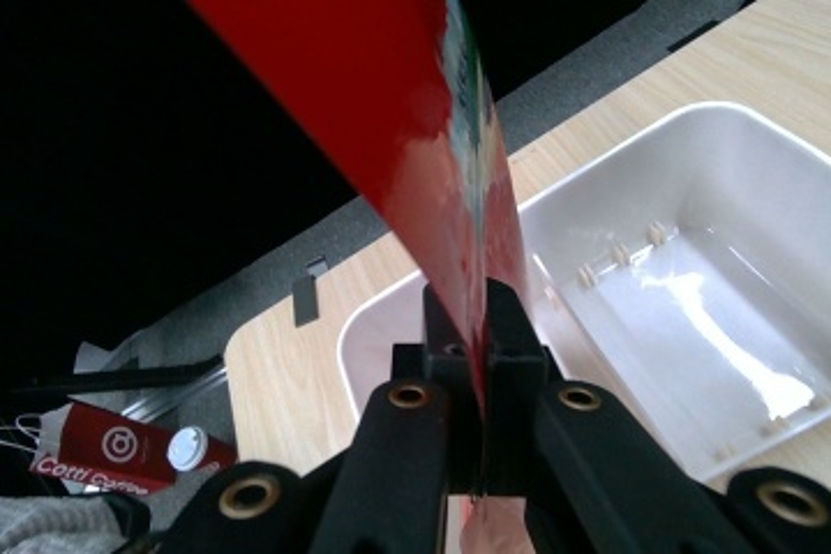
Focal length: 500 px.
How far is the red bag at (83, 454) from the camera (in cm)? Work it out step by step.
Actual span: about 14.9 cm
Edge pixels: (78, 480), (94, 408)
Apparent span = sqrt((94 - 78)^2 + (480 - 408)^2) = 74 px
Distance = focal length * actual span / apparent span = 500 * 14.9 / 74 = 100.7 cm
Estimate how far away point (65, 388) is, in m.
1.164
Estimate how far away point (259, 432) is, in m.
0.376
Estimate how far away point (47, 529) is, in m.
0.306
